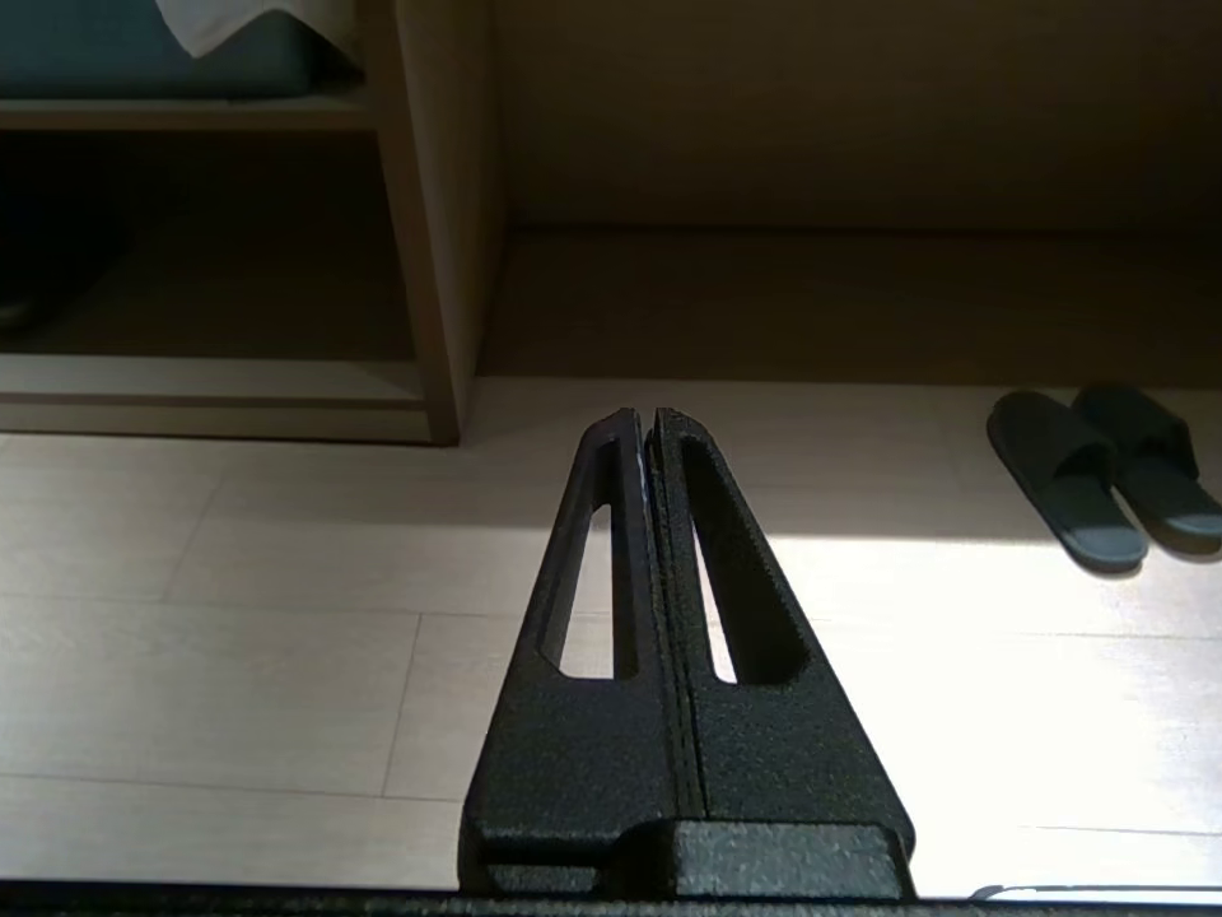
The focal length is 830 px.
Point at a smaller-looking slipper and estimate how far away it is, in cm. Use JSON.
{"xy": [1058, 456], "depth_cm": 95.6}
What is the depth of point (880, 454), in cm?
102.5
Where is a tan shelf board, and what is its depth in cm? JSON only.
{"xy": [334, 110], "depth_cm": 75.7}
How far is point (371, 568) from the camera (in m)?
0.924
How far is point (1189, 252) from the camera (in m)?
1.301
